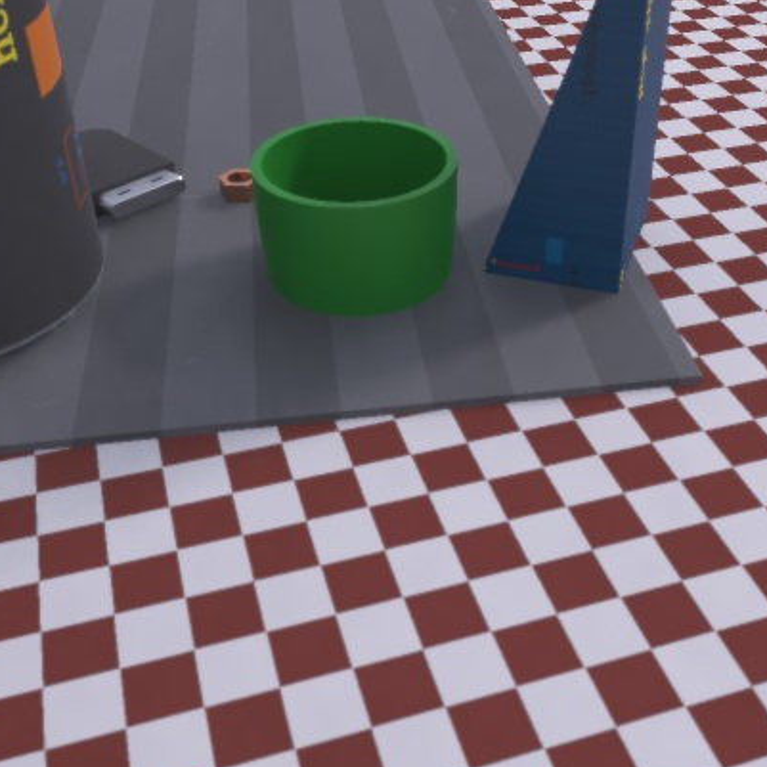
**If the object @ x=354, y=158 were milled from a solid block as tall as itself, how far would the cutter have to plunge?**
21 mm

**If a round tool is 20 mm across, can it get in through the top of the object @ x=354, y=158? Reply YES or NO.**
YES

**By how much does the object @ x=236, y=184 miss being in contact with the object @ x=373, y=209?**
22 mm

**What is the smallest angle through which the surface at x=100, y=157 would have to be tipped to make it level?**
0 deg

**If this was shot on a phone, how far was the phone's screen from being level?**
53 deg

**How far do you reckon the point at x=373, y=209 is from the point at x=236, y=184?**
71 mm

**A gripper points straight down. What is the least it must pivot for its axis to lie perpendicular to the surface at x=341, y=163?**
88 deg

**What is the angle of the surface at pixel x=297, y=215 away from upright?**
0 deg

